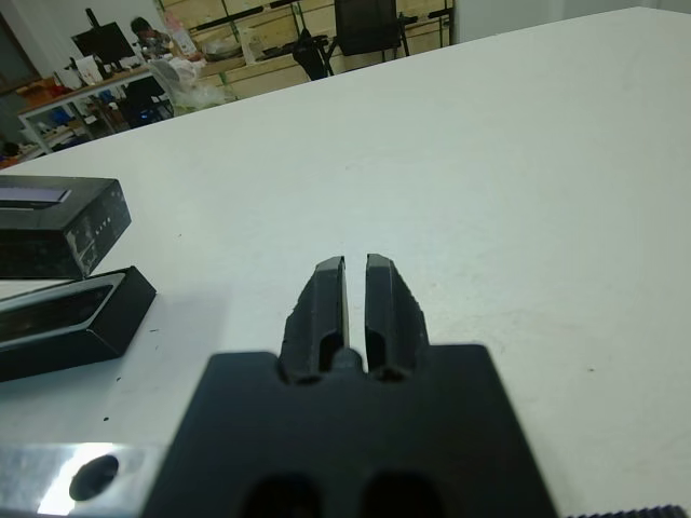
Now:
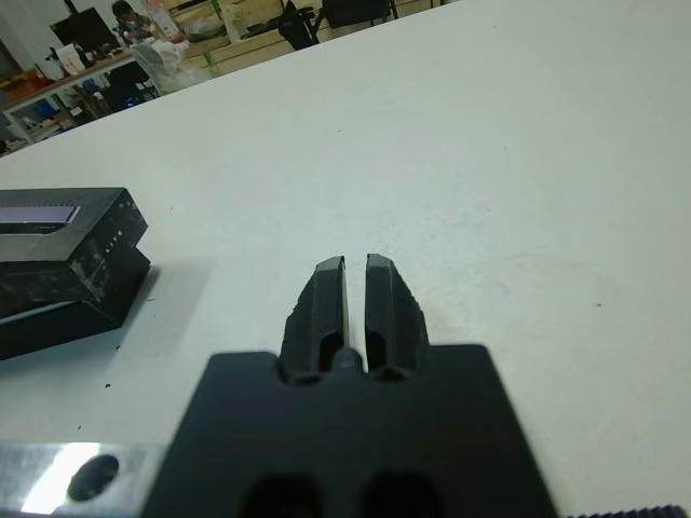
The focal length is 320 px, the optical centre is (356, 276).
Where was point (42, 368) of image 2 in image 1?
[42, 394]
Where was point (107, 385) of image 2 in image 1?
[106, 419]
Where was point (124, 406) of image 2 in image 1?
[121, 442]
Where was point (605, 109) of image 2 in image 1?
[603, 164]
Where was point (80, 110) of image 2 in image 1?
[94, 119]
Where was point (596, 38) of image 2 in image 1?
[598, 89]
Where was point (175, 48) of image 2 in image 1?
[192, 66]
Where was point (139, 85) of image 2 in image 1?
[155, 98]
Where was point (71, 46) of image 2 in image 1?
[91, 58]
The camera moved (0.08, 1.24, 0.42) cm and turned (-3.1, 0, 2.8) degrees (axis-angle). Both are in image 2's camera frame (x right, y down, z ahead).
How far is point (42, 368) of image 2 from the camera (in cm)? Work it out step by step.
Same point in image 1: (42, 394)
Lens distortion: too large to triangulate
Estimated depth ≈ 15.4 cm
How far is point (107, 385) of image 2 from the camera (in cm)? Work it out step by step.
Same point in image 1: (106, 419)
Lens distortion: small
Without the rotation = (106, 419) rotated by (3.1, 0, -2.8) degrees = (118, 410)
Parallax in y = 410 - 385 = 25 px
Pixels from centre = 410 - 276 = 134 px
Depth = (focal length · move down - pixels from centre · move ahead) / parallax = (320 · 1.24 - 134 · 0.42) / 25 = (396.8 - 56.28) / 25 = 340.52 / 25 = 13.6 cm
